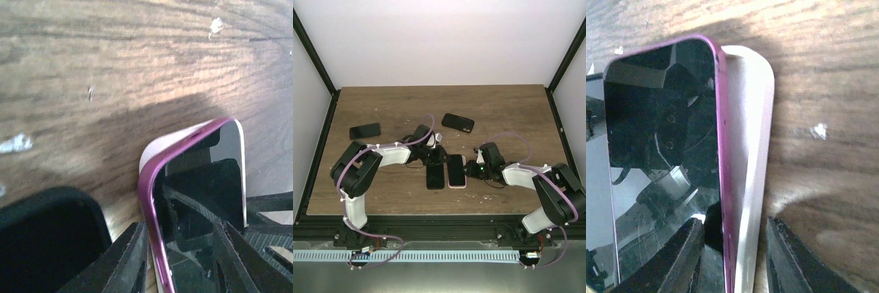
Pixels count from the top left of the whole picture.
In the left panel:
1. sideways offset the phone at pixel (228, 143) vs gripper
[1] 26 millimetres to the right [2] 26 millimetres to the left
1
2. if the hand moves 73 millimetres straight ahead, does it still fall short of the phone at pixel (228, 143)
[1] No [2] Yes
1
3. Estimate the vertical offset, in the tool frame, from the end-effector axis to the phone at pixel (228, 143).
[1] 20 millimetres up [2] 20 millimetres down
1
